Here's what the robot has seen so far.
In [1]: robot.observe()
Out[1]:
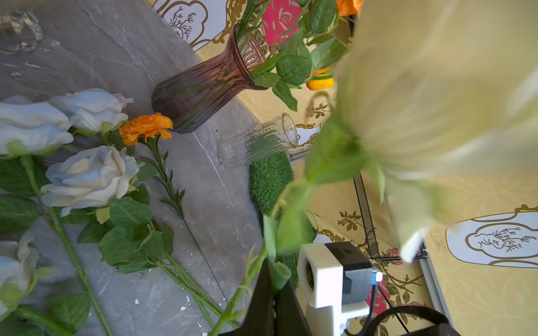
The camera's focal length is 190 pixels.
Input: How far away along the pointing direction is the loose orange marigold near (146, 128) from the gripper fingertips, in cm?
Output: 21.9 centimetres.
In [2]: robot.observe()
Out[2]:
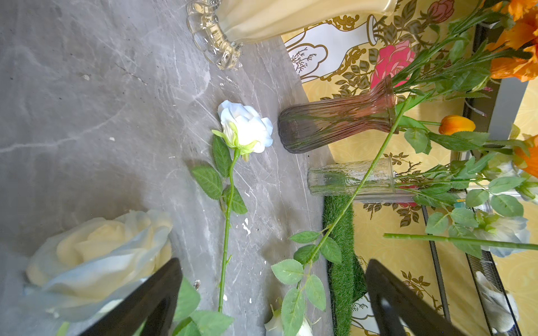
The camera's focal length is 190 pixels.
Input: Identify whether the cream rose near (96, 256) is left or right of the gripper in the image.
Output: Left.
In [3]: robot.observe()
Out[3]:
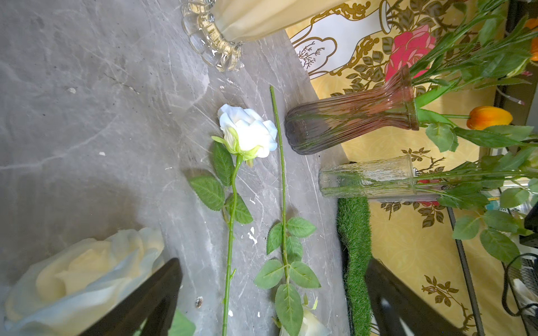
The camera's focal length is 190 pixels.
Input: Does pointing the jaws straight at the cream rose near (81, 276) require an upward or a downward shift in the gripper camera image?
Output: Down.
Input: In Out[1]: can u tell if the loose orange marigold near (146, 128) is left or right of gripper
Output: Left.
